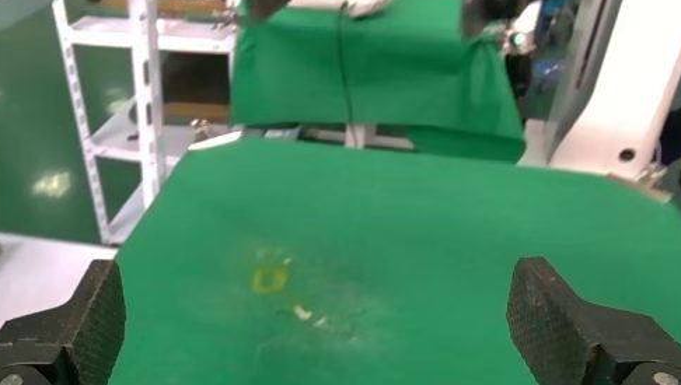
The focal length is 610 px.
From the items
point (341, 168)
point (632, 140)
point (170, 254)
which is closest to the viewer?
point (170, 254)

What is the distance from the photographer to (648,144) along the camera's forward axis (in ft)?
6.584

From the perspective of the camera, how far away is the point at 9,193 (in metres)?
2.133

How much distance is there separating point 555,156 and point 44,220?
174.1 cm

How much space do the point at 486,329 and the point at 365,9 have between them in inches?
40.47

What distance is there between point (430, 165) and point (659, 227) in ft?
0.916

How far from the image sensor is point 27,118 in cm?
262.7

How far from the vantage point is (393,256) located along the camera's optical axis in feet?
2.158

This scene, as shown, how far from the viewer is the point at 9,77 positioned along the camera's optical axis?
2.974 m

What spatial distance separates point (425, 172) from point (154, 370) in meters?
0.466

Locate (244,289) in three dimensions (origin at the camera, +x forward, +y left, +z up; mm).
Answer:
(583, 94, -94)

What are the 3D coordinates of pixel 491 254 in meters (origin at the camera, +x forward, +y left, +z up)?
(0.685, -0.162, -0.069)

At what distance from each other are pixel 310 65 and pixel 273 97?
12.1 centimetres

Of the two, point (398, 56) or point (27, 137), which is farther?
point (27, 137)

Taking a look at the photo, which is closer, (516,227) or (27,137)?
(516,227)

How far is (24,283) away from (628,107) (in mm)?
1822

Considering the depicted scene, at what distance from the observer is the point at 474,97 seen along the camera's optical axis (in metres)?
1.433

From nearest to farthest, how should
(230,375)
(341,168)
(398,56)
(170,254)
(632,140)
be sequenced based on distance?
(230,375) → (170,254) → (341,168) → (398,56) → (632,140)

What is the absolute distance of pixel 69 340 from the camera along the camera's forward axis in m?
0.112

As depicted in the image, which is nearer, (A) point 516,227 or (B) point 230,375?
(B) point 230,375

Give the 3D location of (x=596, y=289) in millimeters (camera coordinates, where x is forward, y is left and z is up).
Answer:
(650, -259, -100)

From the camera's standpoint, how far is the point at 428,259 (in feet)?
2.171

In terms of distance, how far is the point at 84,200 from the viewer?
7.002 ft
